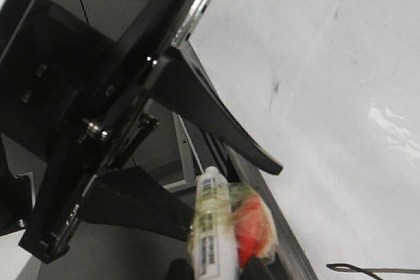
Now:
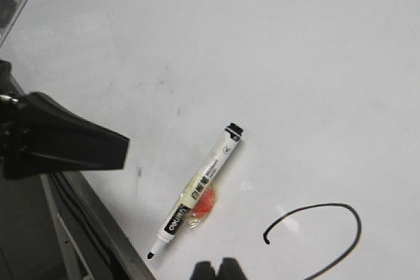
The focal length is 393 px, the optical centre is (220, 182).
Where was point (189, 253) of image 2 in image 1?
[327, 193]
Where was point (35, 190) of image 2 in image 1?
hidden
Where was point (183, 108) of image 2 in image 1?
[343, 9]
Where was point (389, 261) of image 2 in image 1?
out of view
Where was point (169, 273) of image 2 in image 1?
[299, 209]
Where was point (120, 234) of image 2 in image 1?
hidden
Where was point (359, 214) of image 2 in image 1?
out of view
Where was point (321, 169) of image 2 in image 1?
out of view
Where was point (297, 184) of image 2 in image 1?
out of view
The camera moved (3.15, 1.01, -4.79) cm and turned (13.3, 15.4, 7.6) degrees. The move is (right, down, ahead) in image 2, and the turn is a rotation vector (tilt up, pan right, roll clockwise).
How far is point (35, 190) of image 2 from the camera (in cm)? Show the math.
Same point in image 1: hidden, so can't triangulate
Depth ≈ 107.5 cm
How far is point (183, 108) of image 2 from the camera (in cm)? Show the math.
Same point in image 1: (343, 9)
Lens distortion: small
Corrected for the turn = (343, 9) rotated by (-13.3, -15.4, -7.6) degrees = (213, 108)
Parallax in x = 213 - 183 = 30 px
Pixels from centre = 213 - 220 = -7 px
Depth = (focal length * move right - pixels from centre * move ahead) / parallax = (393 * 3.15 - (-7) * (-4.79)) / 30 = (1237.95 - 33.53) / 30 = 1204.42 / 30 = 40.1 cm
